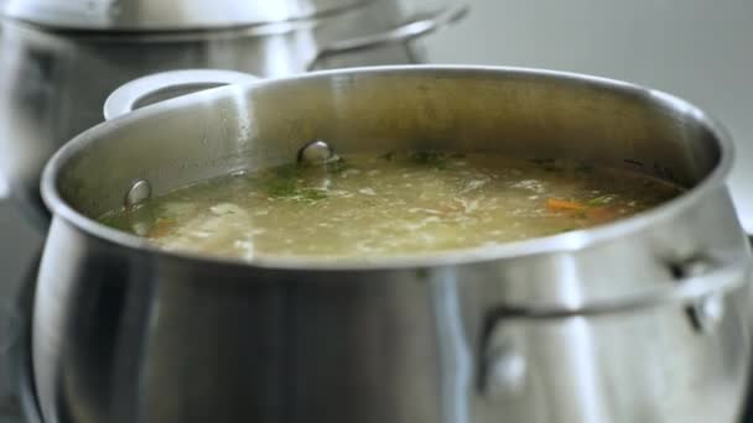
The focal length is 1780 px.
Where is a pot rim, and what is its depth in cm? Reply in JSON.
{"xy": [408, 262], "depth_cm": 58.4}
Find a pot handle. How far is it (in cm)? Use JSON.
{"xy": [676, 292], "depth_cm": 59.4}
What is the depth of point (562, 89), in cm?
83.4
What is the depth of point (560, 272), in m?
0.60
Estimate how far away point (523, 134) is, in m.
0.88
